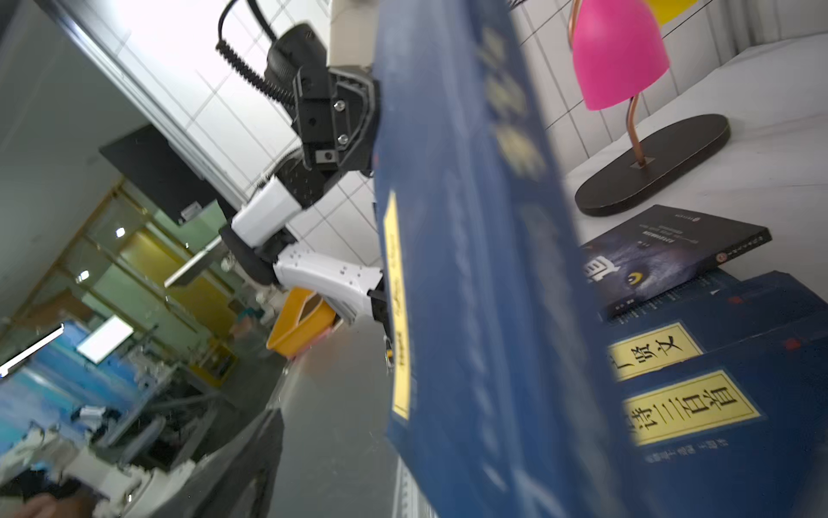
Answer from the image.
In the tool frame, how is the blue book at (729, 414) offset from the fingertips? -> Right: 23 cm, down: 10 cm, forward: 8 cm.
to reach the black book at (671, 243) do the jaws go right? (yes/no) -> Yes.
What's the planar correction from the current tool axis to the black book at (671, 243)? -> Right: 29 cm, down: 4 cm.
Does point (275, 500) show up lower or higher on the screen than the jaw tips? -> Lower.
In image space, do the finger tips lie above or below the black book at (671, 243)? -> Below.
